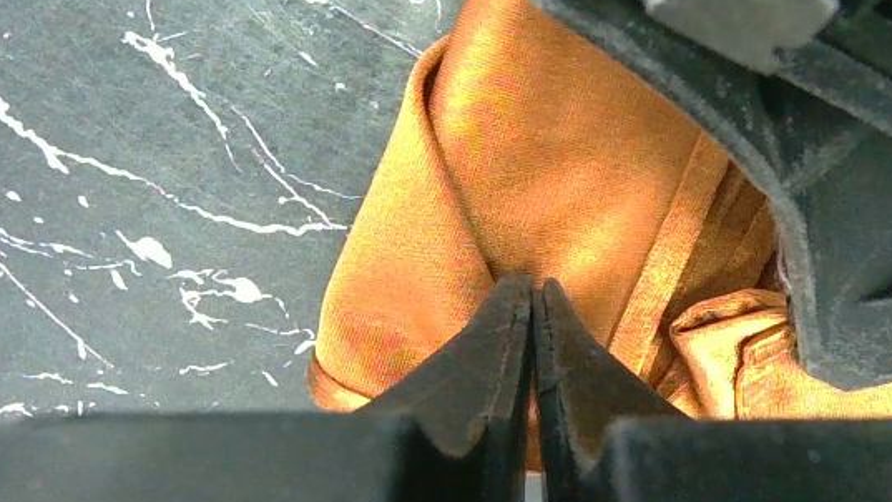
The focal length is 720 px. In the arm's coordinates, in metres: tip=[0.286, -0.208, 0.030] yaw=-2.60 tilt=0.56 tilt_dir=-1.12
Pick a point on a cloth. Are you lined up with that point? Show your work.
Cloth: at (552, 177)
Going straight down, the gripper lands at: (526, 254)
Error right in the image ≈ 0.005 m
Error up in the image ≈ 0.022 m
Image right, in the arm's axes = (cos(yaw), sin(yaw)) = (cos(-2.60), sin(-2.60)) = (-0.857, -0.516)
Image up, in the arm's axes = (-sin(yaw), cos(yaw)) = (0.516, -0.857)
Move = error right × image right + error up × image up = 0.005 × (-0.857, -0.516) + 0.022 × (0.516, -0.857) = (0.007, -0.021) m
New position = tip + move = (0.286, -0.208) + (0.007, -0.021) = (0.293, -0.229) m
Distance to move = √(0.007² + (-0.021)²) = 0.022 m
Lined up (within 0.02 m)? 0.022 ≥ 0.02, so no
